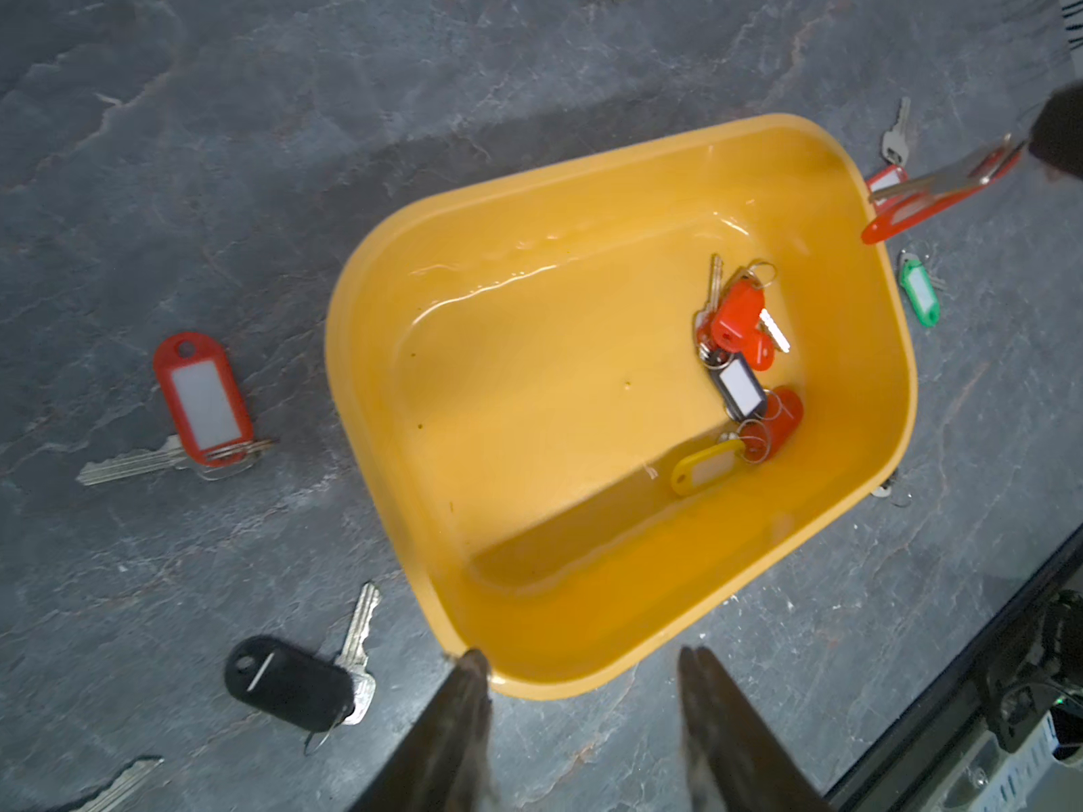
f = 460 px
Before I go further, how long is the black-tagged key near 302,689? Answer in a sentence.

Judging from the image, the black-tagged key near 302,689 is about 5.0 cm long.

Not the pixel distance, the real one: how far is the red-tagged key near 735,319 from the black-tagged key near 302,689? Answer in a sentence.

As the crow flies, the red-tagged key near 735,319 to the black-tagged key near 302,689 is 25.5 cm.

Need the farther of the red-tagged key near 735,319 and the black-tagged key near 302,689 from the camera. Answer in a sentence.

Between the red-tagged key near 735,319 and the black-tagged key near 302,689, the more distant from the lens is the red-tagged key.

